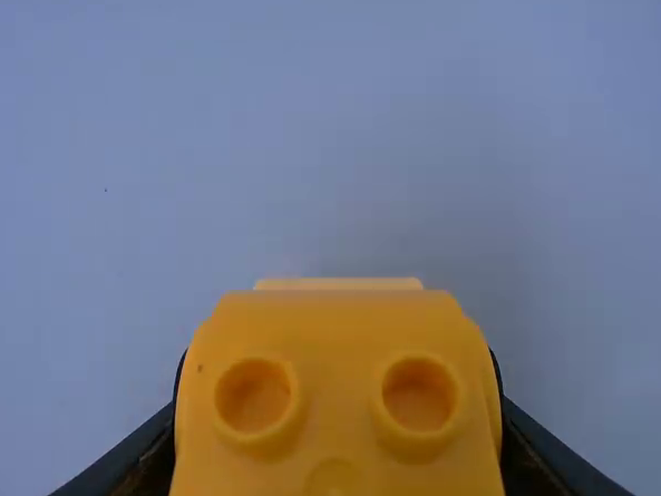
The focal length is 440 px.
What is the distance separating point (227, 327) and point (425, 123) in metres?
0.10

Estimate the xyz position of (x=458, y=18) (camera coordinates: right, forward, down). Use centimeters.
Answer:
(4.5, 15.4, -8.1)

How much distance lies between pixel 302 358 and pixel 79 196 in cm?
10.3

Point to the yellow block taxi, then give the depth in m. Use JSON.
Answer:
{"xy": [333, 477], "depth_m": 0.059}

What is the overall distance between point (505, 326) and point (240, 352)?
87 millimetres

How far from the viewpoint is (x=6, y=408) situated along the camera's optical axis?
116 millimetres

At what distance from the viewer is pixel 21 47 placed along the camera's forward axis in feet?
0.48

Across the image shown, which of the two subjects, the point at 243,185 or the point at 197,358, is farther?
the point at 243,185

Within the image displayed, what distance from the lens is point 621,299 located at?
0.419 ft

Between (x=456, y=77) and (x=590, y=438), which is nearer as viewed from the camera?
(x=590, y=438)

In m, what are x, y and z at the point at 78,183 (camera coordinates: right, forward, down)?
(-0.077, 0.134, -0.020)

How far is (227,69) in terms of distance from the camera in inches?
5.75

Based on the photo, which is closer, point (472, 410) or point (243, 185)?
point (472, 410)

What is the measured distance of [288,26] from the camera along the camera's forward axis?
0.497 ft

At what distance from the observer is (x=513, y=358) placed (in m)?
0.12

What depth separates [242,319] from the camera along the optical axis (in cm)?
7.3

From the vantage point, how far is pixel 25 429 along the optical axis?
11.5cm

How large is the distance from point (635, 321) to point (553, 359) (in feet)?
0.09
